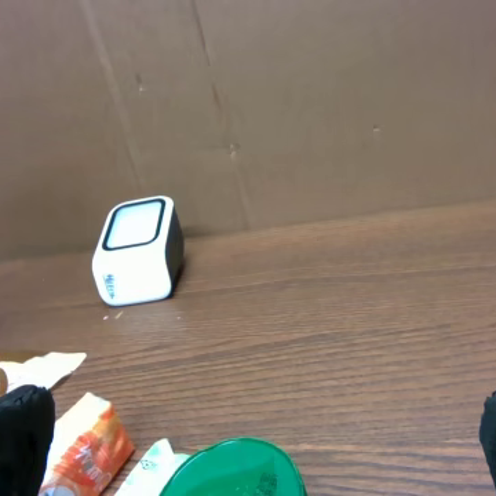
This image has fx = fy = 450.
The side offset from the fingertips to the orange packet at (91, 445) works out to 5 in to the left.
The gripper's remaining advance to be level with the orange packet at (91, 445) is 5 in.
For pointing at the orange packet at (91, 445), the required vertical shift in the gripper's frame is down.
